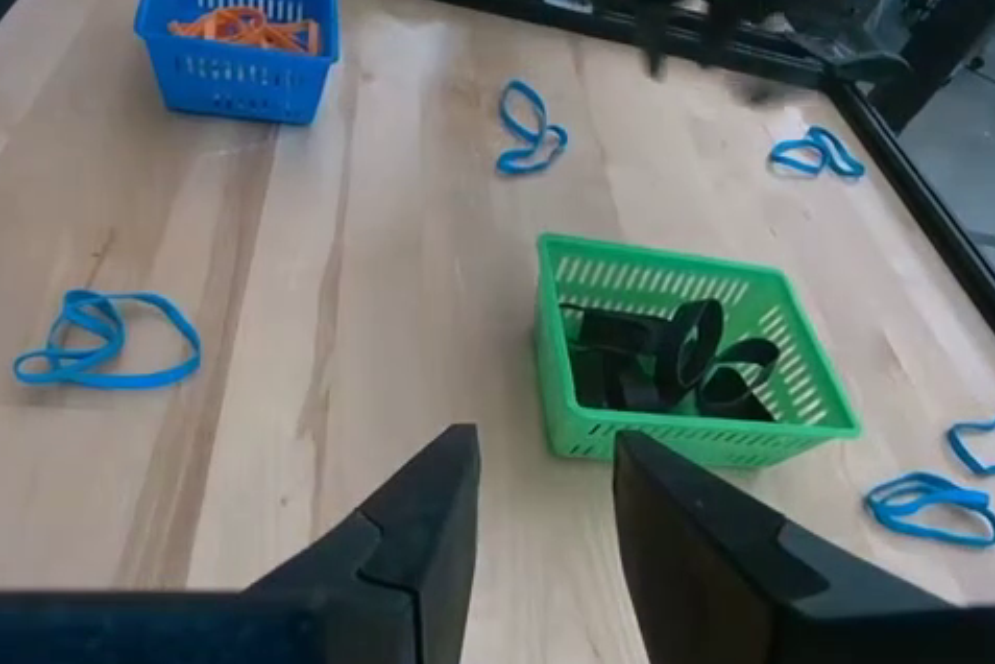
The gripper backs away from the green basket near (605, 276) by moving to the left.
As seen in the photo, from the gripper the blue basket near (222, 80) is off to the left.
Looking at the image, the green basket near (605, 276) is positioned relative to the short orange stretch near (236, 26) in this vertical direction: down.
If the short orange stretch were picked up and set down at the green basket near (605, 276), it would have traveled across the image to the right.
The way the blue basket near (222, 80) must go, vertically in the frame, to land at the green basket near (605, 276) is down.
